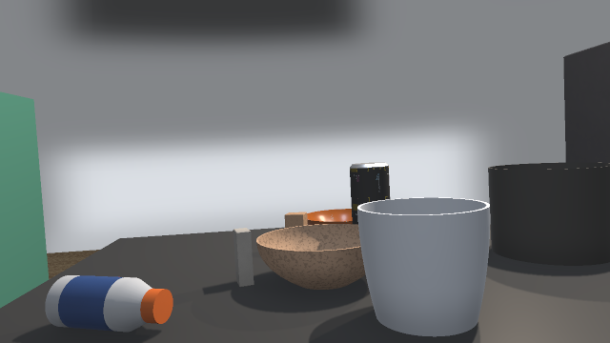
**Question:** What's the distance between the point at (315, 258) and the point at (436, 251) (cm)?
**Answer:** 14.0 cm.

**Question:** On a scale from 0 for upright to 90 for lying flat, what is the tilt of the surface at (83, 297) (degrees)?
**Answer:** 30 deg.

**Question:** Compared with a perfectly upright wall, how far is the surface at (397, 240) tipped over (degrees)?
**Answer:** 3 deg.

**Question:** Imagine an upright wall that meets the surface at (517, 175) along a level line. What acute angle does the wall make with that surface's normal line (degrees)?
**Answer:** 90 deg.

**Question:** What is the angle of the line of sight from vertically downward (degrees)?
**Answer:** 87 deg.

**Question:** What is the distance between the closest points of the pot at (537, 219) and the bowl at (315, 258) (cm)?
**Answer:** 17.3 cm.

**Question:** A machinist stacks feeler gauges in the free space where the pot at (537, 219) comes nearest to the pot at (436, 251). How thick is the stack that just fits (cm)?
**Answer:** 17.2 cm.

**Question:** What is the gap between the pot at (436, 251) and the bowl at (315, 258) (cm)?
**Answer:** 1.7 cm.

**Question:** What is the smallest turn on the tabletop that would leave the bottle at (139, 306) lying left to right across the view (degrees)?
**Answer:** 16 deg.

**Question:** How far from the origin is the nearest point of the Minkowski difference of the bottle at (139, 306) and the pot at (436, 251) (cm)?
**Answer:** 18.0 cm.

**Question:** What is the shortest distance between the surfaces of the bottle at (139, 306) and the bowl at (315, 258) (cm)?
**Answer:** 11.0 cm.

